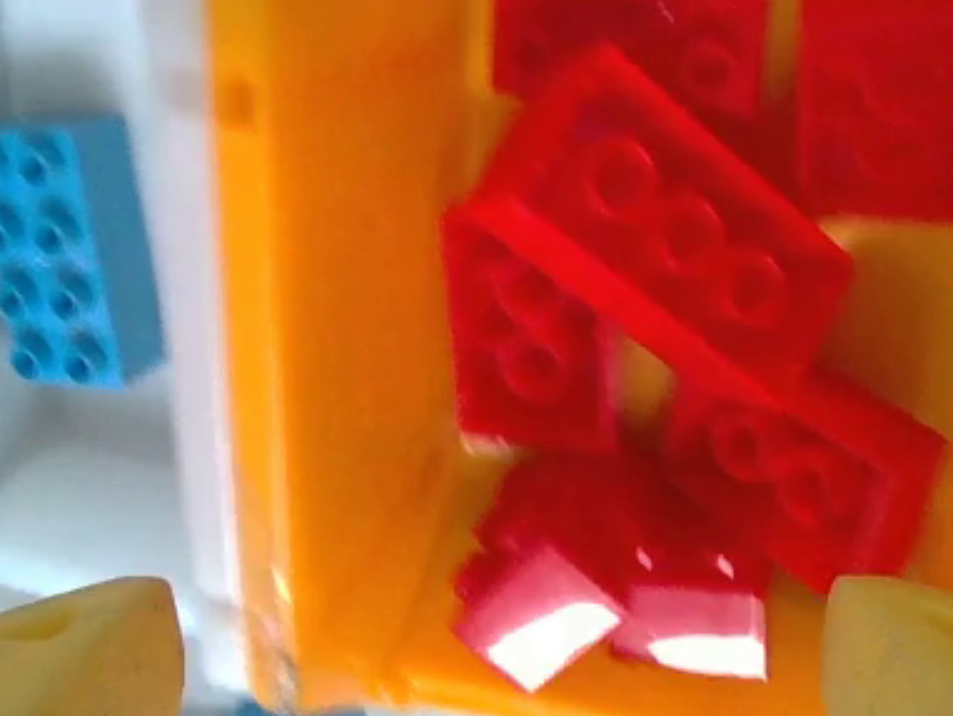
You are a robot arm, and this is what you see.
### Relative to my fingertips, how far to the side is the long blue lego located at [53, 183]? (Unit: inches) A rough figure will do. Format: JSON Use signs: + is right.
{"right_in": -4}

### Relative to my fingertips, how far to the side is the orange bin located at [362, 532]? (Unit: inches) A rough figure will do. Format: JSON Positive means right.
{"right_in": -1}

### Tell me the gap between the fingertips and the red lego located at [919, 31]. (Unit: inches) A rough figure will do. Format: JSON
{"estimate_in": 4}

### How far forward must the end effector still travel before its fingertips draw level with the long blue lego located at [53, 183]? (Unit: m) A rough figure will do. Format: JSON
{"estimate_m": 0.14}

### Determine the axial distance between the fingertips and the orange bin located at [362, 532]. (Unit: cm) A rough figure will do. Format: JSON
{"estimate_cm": 7}

